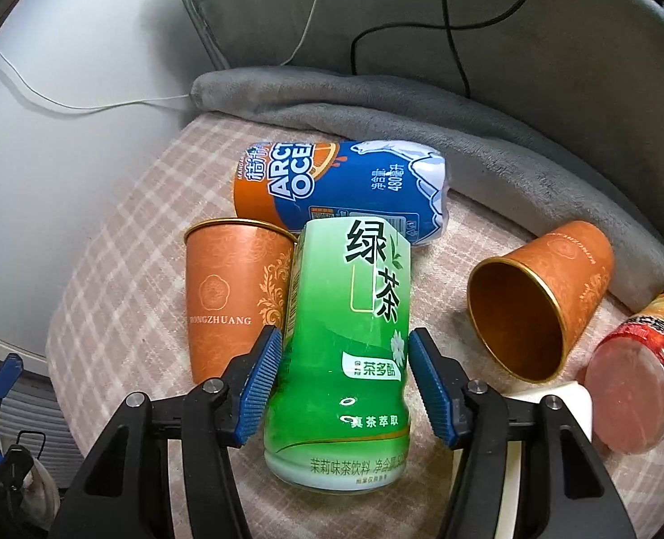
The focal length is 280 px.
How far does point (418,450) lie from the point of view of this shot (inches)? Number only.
5.1
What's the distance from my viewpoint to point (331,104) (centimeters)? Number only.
21.8
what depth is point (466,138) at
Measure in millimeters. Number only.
157
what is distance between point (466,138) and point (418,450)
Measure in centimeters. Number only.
20.2
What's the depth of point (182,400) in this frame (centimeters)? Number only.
7.3
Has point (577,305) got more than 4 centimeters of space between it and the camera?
Yes.
